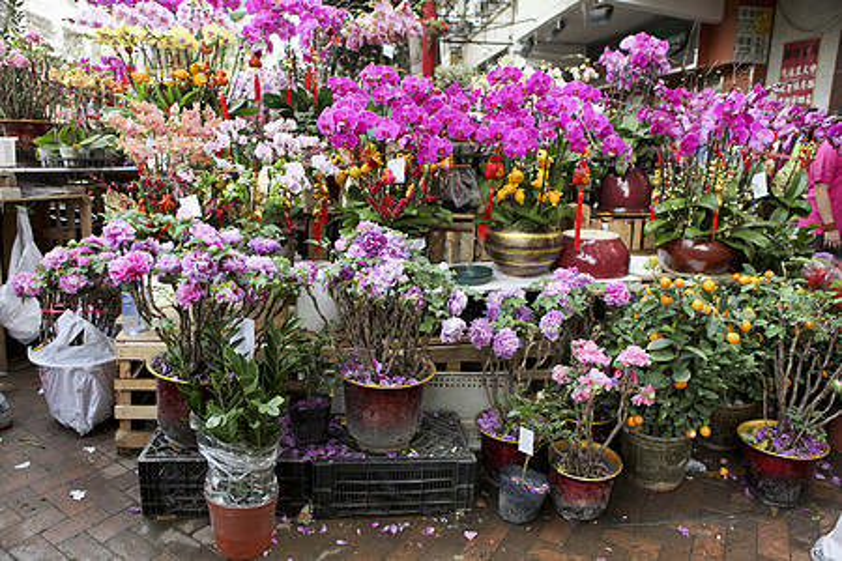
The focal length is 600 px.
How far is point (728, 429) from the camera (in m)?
3.30
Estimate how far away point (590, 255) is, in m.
3.20
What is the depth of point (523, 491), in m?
2.59
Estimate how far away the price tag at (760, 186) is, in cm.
332.6
